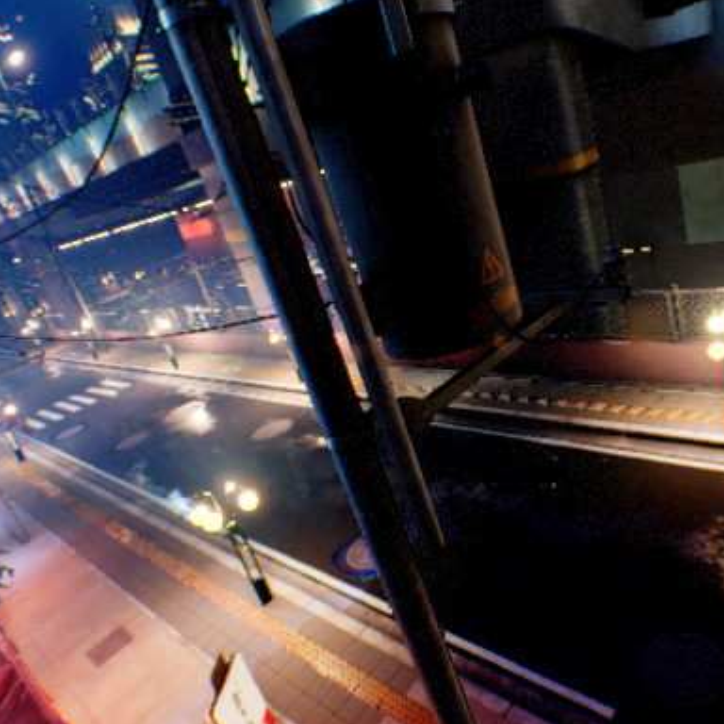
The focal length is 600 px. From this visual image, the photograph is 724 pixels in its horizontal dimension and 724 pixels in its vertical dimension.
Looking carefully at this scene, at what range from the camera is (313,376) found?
8.85 feet

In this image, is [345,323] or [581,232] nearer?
[345,323]

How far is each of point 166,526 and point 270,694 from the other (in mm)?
6743

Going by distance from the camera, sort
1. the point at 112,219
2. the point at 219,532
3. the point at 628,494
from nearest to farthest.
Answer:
1. the point at 628,494
2. the point at 219,532
3. the point at 112,219

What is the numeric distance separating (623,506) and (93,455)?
713 inches

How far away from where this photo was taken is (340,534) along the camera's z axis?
40.7ft

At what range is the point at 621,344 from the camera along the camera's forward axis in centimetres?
1325

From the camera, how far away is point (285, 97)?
2355 millimetres

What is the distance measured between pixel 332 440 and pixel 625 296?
6.92 feet

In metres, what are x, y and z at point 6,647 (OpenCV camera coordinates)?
(-3.18, 2.59, 6.02)

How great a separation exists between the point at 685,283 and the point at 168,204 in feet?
147

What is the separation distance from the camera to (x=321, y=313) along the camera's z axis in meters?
2.64

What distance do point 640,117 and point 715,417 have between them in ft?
47.8

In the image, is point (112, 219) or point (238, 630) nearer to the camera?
point (238, 630)

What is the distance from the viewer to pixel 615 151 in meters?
22.2

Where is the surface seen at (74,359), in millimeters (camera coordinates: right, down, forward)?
(-17374, -239, 39695)

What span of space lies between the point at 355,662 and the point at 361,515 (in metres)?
6.94

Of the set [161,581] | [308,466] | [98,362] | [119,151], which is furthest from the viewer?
[98,362]

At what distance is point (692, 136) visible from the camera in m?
20.0

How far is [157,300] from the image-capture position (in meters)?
58.8

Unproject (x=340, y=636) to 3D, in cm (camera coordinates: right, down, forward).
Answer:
(-28, 420, 948)

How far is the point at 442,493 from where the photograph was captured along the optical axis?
40.9 ft

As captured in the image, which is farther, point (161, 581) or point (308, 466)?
point (308, 466)
